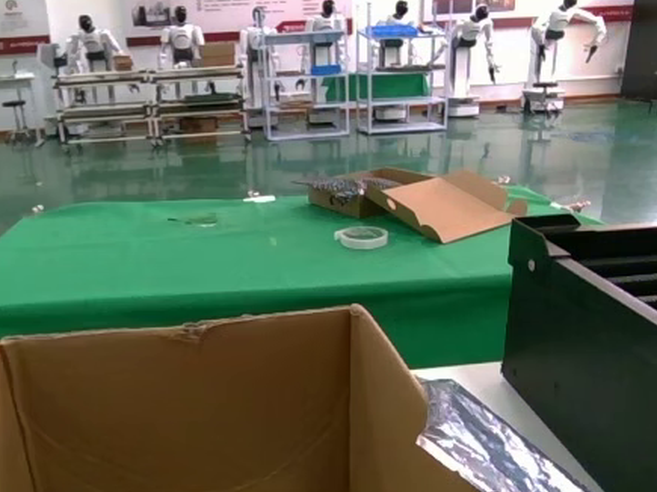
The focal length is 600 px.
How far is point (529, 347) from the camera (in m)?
0.533
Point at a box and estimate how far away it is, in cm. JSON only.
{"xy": [449, 207], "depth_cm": 115.0}
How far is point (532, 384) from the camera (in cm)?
53.4
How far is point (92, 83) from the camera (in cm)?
666.4
